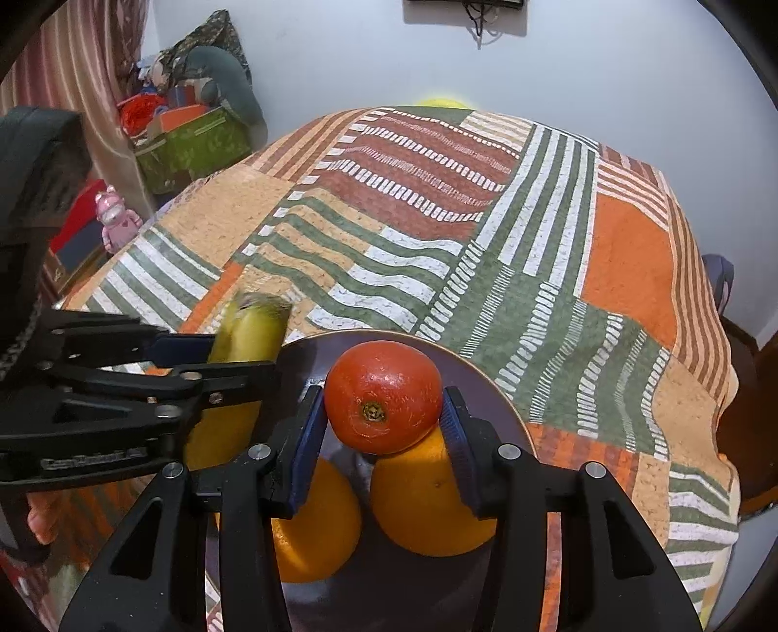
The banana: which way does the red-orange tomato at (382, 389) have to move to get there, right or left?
Left
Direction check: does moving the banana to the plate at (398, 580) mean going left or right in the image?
Right
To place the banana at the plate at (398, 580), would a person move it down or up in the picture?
Down
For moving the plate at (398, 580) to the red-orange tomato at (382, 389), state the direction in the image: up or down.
Up
